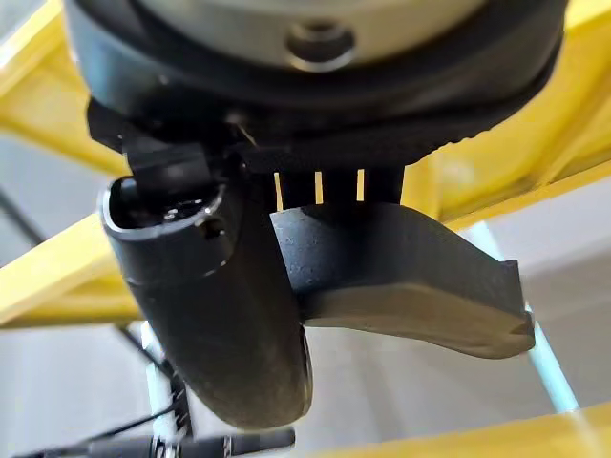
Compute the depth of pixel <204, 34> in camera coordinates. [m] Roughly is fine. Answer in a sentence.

The distance from the camera to pixel <204, 34> is 0.04 meters.

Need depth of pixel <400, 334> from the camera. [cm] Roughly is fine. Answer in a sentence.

Relative to the camera, pixel <400, 334> sits at a depth of 10 centimeters.

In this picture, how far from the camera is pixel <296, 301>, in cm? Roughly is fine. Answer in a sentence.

Seen from the camera, pixel <296, 301> lies at a depth of 8 centimeters.

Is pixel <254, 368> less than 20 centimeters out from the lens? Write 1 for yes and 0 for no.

1

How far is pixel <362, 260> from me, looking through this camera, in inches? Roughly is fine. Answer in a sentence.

The distance between the lens and pixel <362, 260> is 3 inches.

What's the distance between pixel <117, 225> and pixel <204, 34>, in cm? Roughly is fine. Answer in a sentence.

Measured point to point, pixel <117, 225> and pixel <204, 34> are 4 centimeters apart.

